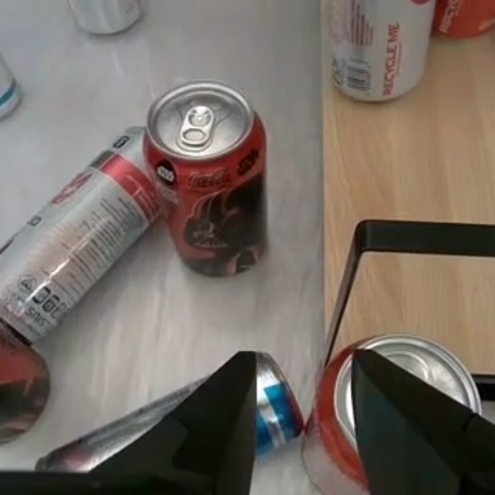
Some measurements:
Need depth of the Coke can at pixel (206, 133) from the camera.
9.9 inches

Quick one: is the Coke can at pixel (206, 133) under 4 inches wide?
Yes

